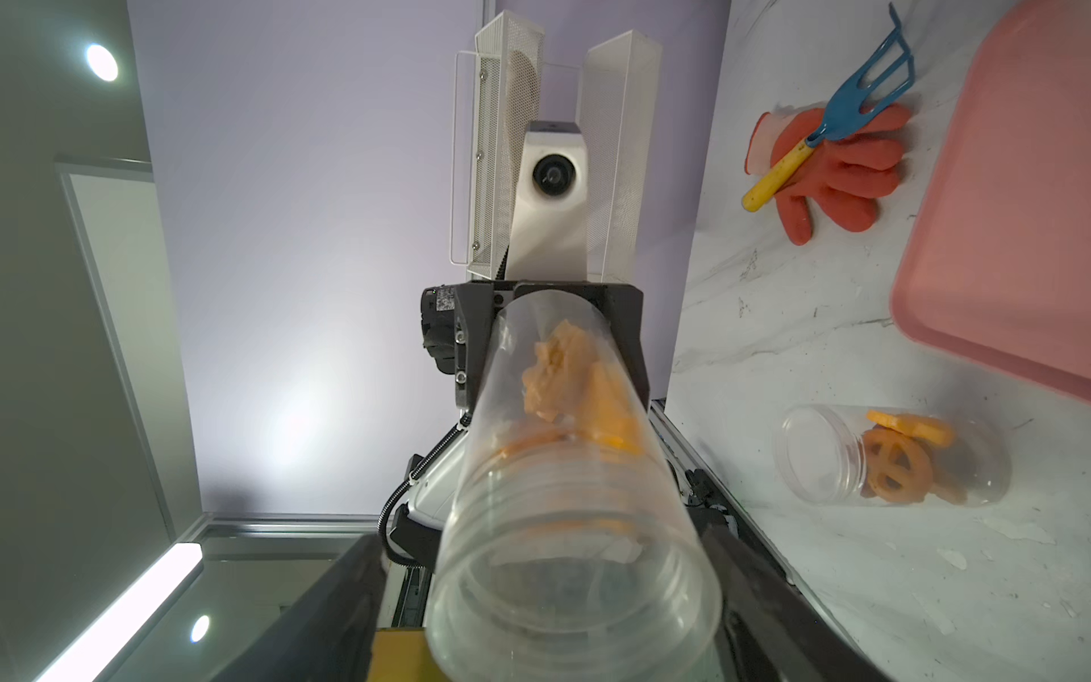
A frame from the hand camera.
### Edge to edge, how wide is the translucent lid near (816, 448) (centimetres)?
In reality, the translucent lid near (816, 448) is 6.0 cm wide.

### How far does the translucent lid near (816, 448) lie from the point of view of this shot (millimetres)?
The translucent lid near (816, 448) lies at roughly 264 mm from the camera.

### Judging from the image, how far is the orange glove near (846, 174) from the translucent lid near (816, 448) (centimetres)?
The direct distance between the orange glove near (846, 174) and the translucent lid near (816, 448) works out to 26.0 cm.

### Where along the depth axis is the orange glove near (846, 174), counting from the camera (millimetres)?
Looking through the camera, the orange glove near (846, 174) is about 365 mm away.

